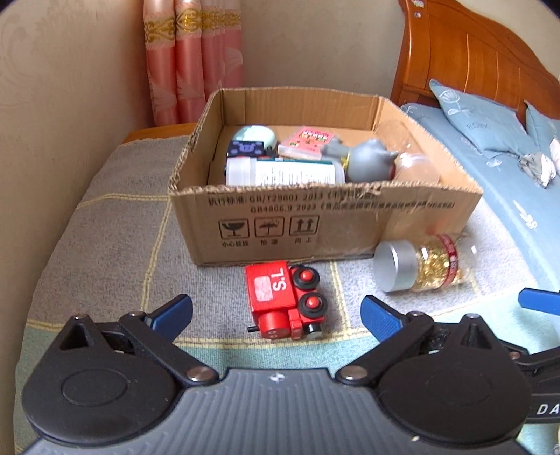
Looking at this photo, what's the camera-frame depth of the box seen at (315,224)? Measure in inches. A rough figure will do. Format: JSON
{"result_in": 7}
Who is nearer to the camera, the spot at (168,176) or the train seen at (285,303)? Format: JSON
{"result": "train seen at (285,303)"}
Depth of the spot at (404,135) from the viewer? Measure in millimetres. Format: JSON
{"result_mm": 298}
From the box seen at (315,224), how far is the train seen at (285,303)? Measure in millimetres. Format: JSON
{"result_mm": 59}
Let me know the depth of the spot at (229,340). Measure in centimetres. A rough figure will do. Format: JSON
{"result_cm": 17}
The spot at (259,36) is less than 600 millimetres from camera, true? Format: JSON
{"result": false}
